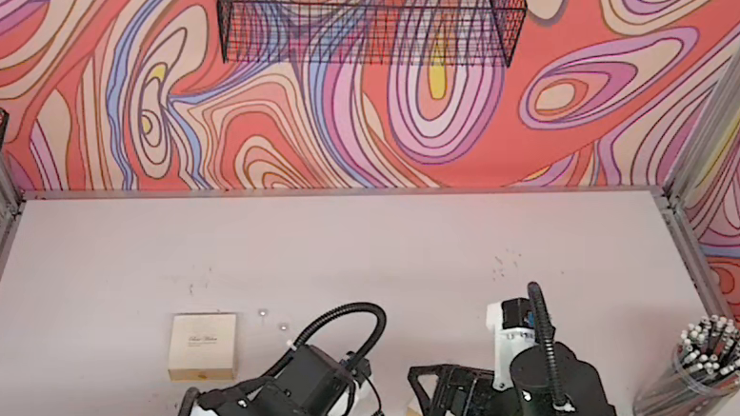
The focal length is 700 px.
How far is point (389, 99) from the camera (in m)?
1.127
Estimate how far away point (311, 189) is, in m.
1.264
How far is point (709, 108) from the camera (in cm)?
113.0
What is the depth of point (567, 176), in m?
1.250
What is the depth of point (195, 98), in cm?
111.4
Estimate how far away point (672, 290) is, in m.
1.119
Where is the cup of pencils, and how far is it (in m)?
(709, 361), 0.806 m
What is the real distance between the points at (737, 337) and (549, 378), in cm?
42.5
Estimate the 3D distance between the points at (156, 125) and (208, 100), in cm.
10.2
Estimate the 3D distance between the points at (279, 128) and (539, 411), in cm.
72.2
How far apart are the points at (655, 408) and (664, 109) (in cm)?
50.9
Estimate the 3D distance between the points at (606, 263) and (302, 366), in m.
0.678
